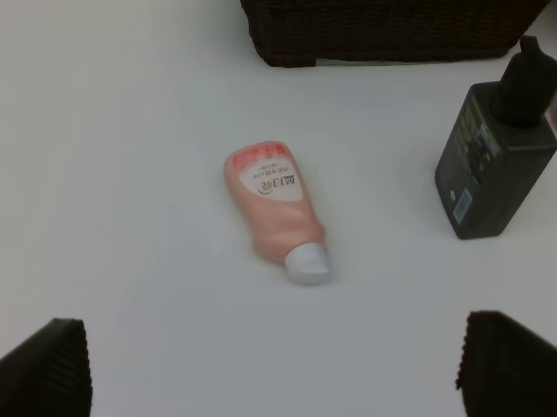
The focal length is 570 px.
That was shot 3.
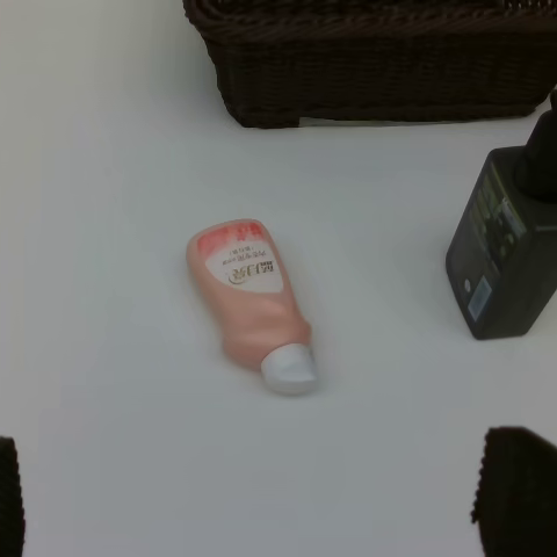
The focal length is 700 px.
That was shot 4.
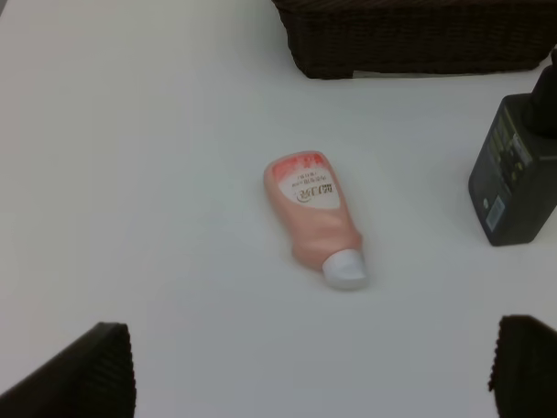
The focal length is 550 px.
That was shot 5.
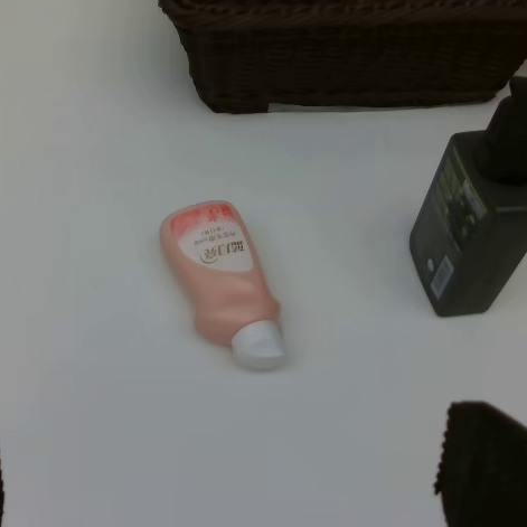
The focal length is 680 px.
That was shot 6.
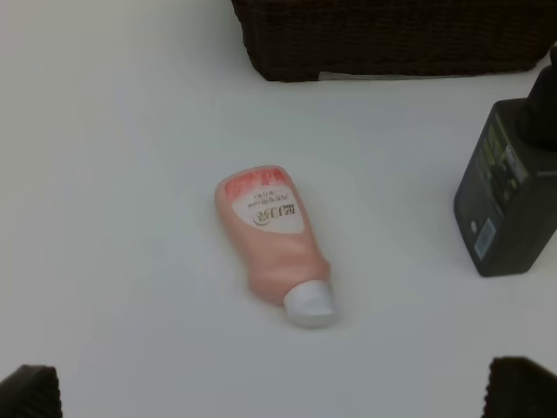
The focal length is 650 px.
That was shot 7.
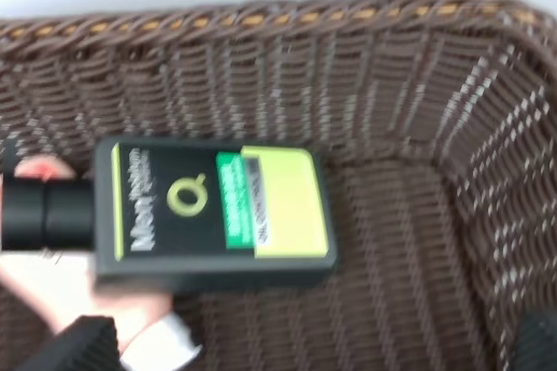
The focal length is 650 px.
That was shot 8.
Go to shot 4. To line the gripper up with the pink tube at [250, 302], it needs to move 1.0 cm to the right.
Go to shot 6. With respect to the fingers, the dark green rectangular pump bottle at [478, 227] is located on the right.
